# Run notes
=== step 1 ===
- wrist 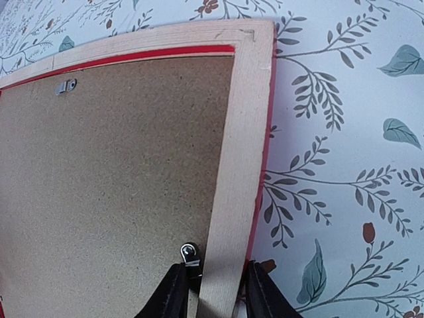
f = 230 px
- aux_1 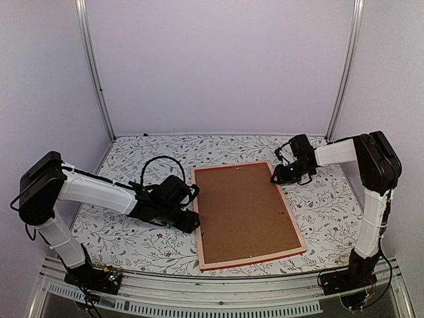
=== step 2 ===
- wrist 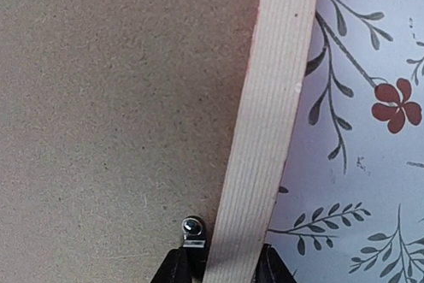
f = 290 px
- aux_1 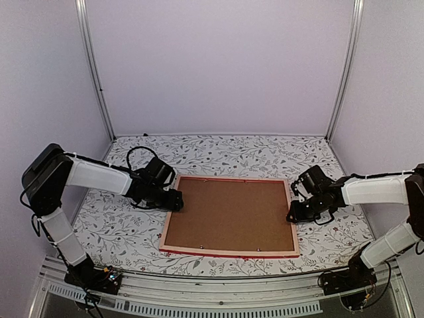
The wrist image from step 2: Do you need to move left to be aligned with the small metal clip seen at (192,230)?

yep

